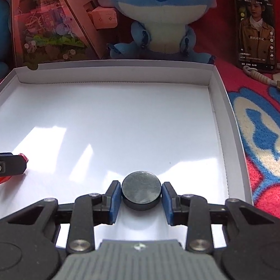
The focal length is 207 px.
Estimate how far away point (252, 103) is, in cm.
24.4
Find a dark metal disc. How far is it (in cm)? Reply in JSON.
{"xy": [140, 190], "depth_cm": 14.9}
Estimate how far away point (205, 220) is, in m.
0.072
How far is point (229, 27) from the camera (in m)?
0.300
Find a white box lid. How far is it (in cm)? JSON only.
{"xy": [232, 115], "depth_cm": 18.6}
